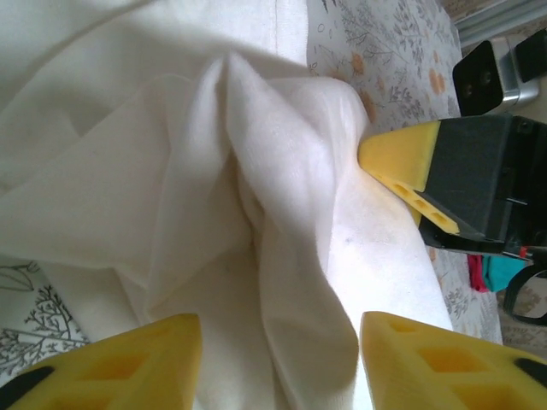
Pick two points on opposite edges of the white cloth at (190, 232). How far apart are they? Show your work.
Real size: about 13.5 cm
Endpoints: (59, 291), (355, 159)
Size in the image = sqrt((355 - 59)^2 + (291 - 159)^2) = 324 px
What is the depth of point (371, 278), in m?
0.153
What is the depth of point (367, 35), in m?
0.315
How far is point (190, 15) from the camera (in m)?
0.152
